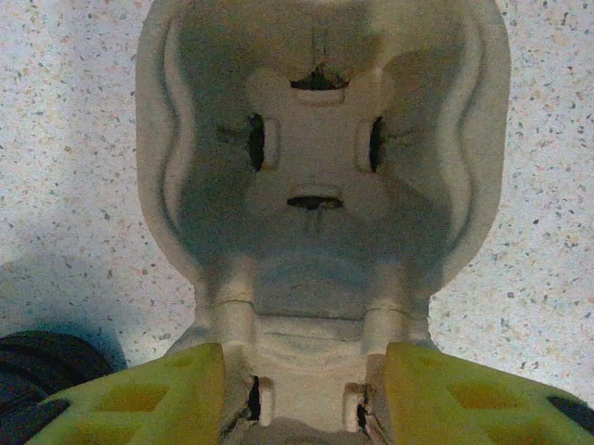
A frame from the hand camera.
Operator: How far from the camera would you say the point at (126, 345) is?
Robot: 8.1 inches from the camera.
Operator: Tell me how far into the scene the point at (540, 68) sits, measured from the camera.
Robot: Roughly 7.0 inches from the viewpoint.
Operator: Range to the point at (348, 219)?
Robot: The camera is 5.0 inches from the point at (348, 219).
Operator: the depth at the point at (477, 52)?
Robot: I'd say 3.8 inches.
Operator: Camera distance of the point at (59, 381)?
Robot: The camera is 6.5 inches from the point at (59, 381).
